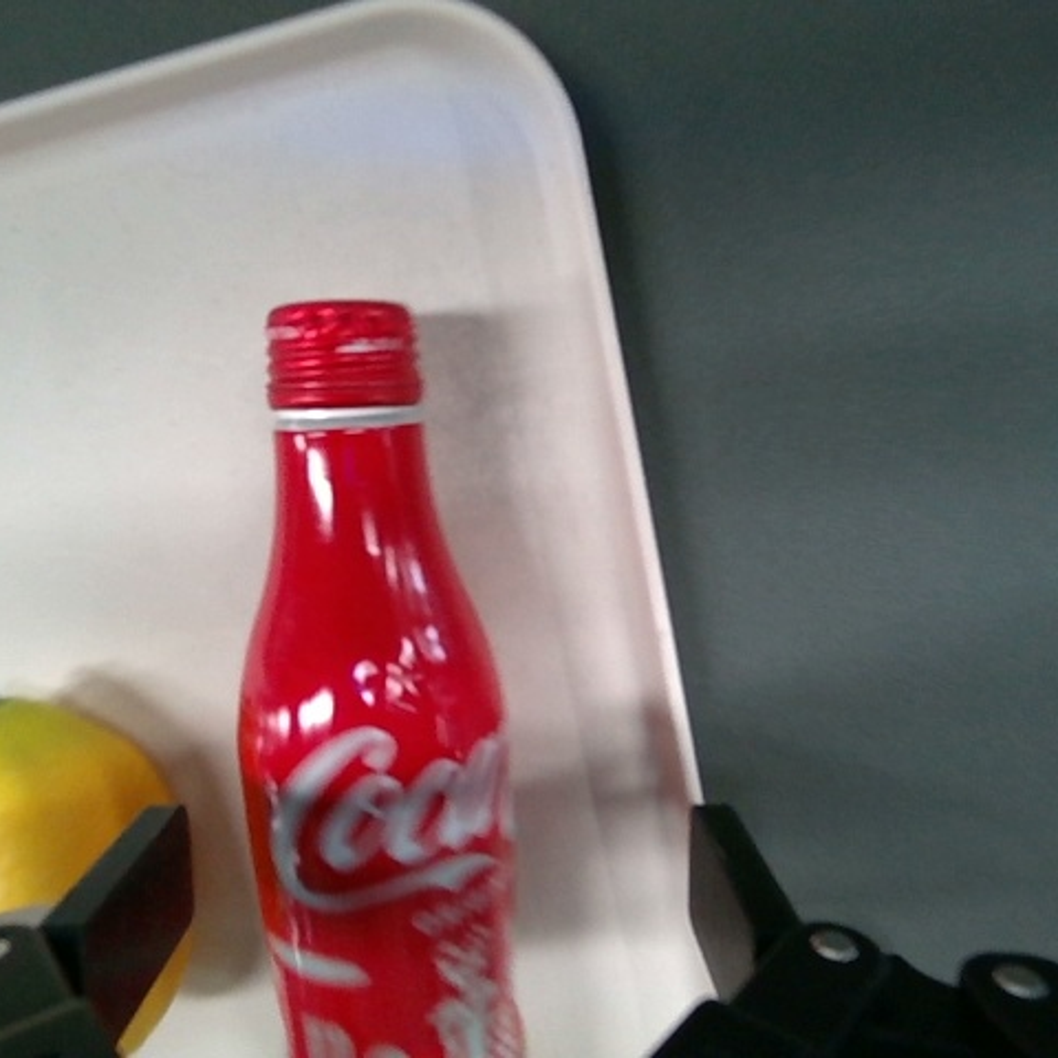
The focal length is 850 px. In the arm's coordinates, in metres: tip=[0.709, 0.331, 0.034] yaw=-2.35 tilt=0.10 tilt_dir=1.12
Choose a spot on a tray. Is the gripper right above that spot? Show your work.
Tray: at (102, 331)
Spot straight below the gripper: (430, 822)
Error right in the image ≈ -0.077 m
Error up in the image ≈ 0.092 m
Image right, in the arm's axes = (cos(yaw), sin(yaw)) = (cos(-2.35), sin(-2.35)) = (-0.703, -0.711)
Image up, in the arm's axes = (-sin(yaw), cos(yaw)) = (0.711, -0.703)
Move = error right × image right + error up × image up = -0.077 × (-0.703, -0.711) + 0.092 × (0.711, -0.703) = (0.120, -0.010) m
Goal = tip + move = (0.709, 0.331) + (0.120, -0.010) = (0.829, 0.321) m
Distance to move = √(0.120² + (-0.010)²) = 0.120 m
Lined up (within 0.02 m)? 0.120 ≥ 0.02, so no
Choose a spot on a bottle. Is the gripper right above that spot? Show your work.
Bottle: at (375, 730)
Spot straight below the gripper: (430, 822)
Error right in the image ≈ -0.007 m
Error up in the image ≈ 0.023 m
Image right, in the arm's axes = (cos(yaw), sin(yaw)) = (cos(-2.35), sin(-2.35)) = (-0.703, -0.711)
Image up, in the arm's axes = (-sin(yaw), cos(yaw)) = (0.711, -0.703)
Move = error right × image right + error up × image up = -0.007 × (-0.703, -0.711) + 0.023 × (0.711, -0.703) = (0.021, -0.011) m
Goal = tip + move = (0.709, 0.331) + (0.021, -0.011) = (0.730, 0.320) m
Distance to move = √(0.021² + (-0.011)²) = 0.024 m
Lined up (within 0.02 m)? 0.024 ≥ 0.02, so no
